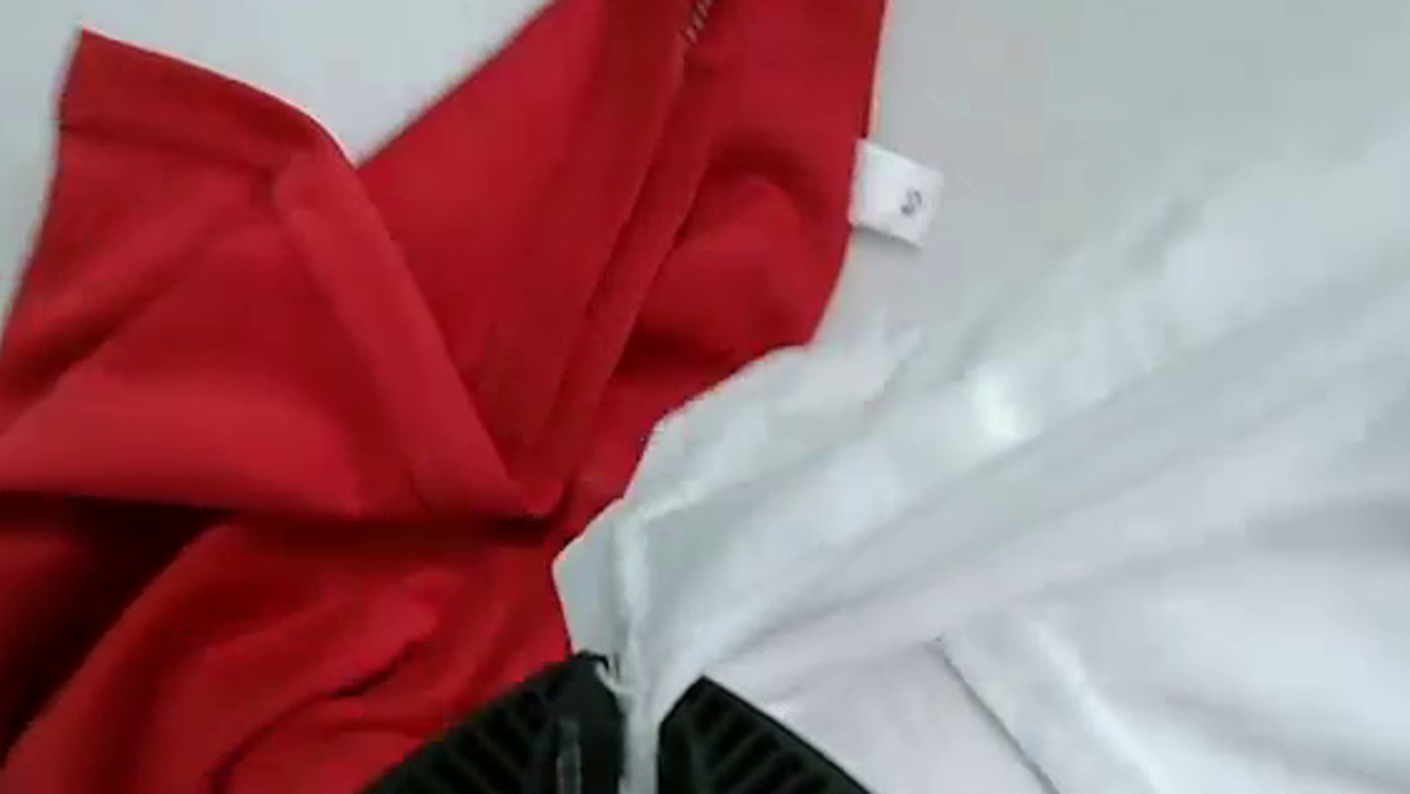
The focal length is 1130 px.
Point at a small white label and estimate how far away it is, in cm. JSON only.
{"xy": [892, 194], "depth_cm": 21.1}
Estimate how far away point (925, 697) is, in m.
0.222
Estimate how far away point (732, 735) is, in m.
0.116
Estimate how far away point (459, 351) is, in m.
0.217
